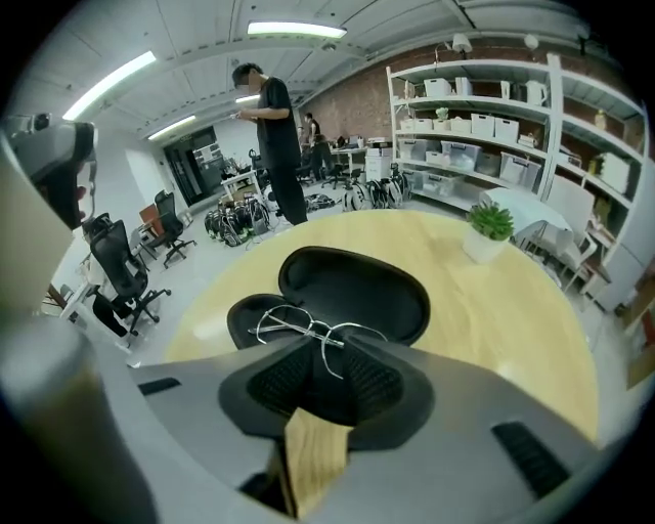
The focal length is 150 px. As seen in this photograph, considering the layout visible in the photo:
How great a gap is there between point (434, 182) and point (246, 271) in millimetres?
2294

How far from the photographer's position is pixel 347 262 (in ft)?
0.52

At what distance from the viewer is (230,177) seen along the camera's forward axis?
225.9cm

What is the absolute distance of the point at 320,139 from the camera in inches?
99.19

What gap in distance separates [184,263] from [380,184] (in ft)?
9.64

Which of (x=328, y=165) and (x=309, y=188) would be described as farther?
(x=309, y=188)

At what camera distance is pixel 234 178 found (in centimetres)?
210.4

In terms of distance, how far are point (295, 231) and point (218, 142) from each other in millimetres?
5846

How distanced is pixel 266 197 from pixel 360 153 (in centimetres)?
239.0

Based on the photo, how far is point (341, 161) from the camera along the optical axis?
3.78 meters

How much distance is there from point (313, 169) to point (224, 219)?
272.3cm

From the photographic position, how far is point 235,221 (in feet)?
5.73

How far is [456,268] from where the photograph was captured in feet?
0.58

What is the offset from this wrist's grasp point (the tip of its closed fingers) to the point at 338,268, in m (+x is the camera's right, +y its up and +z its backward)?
(0.019, 0.042, -0.056)

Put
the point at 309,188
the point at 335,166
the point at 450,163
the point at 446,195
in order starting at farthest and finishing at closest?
the point at 309,188
the point at 335,166
the point at 446,195
the point at 450,163

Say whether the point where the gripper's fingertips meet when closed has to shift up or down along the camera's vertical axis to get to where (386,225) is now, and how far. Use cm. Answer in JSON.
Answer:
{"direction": "up", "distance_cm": 11.8}

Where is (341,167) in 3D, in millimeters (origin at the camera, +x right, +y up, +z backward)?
(294, 1930, -2979)

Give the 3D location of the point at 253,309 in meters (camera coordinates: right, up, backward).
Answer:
(-0.074, -0.051, -0.141)

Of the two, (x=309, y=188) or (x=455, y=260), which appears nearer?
(x=455, y=260)

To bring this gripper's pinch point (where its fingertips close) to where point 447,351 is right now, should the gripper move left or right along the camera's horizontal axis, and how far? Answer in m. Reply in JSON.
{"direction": "right", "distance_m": 0.117}

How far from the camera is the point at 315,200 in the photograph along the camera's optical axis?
237.5 cm

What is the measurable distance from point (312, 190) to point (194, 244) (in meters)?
2.53

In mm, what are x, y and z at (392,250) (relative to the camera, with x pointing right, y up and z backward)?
(102, 13, -231)

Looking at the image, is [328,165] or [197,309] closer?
[197,309]

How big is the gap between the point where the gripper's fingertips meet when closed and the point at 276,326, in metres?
0.05

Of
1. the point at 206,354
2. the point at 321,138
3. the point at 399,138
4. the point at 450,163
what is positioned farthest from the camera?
the point at 321,138

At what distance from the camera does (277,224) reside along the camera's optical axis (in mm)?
2116
